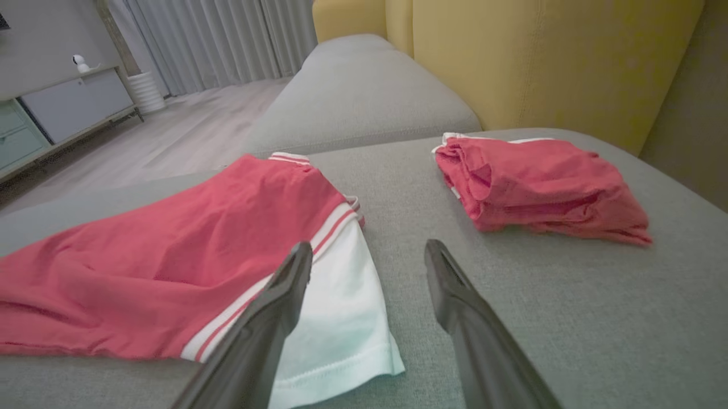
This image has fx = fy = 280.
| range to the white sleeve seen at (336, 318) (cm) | 17.6 |
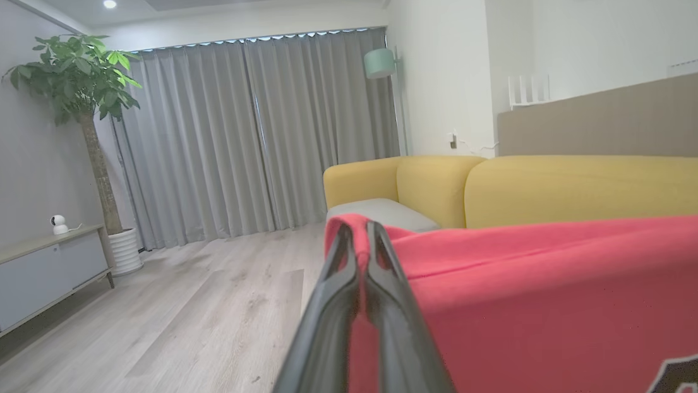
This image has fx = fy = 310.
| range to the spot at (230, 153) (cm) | 339.9 |
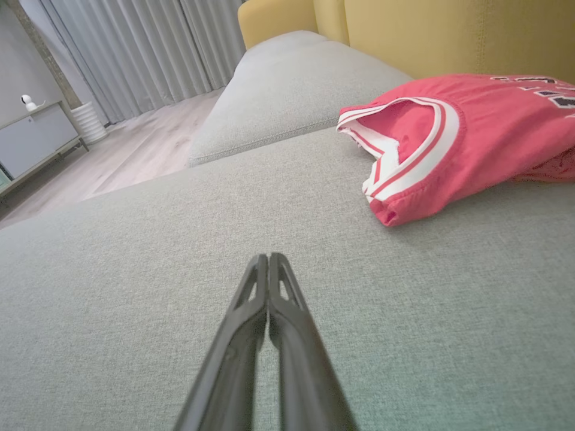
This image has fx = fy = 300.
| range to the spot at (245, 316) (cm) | 7.3 |
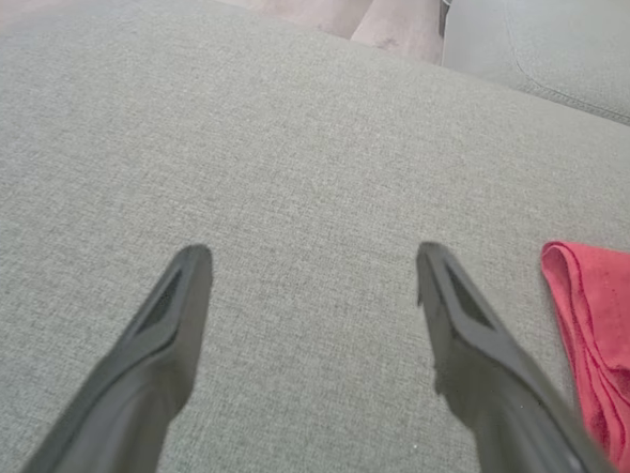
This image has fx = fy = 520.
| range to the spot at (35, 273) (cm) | 21.3 |
